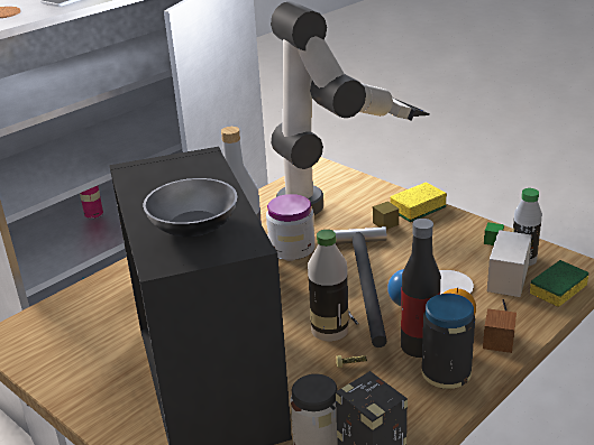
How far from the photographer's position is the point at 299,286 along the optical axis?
58.23 inches

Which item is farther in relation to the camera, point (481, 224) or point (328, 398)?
point (481, 224)

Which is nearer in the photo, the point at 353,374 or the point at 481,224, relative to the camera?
the point at 353,374

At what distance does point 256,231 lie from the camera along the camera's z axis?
1044mm

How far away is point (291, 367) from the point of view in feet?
4.235

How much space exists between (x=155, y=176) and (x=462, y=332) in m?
0.496

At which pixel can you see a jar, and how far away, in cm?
(448, 341), 117.3 cm

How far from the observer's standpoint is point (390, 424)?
1034 mm

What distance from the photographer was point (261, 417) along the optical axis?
1119 mm

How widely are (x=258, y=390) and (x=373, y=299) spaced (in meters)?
0.357

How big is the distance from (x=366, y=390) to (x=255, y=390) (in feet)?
0.494

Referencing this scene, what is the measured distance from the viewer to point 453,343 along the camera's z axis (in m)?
1.174

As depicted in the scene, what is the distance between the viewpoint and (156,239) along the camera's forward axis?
1040mm

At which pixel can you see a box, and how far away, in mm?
(372,429), 1014 mm

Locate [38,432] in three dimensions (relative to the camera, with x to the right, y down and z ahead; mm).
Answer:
(-622, 507, 2009)

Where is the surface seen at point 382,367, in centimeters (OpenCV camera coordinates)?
(13.4, 22.7, 127.8)

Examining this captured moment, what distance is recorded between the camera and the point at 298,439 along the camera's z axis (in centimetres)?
109.8

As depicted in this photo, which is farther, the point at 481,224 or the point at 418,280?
the point at 481,224

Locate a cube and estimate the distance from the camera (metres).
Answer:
(385, 215), 1.614 metres

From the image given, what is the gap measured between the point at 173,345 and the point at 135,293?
33.4cm
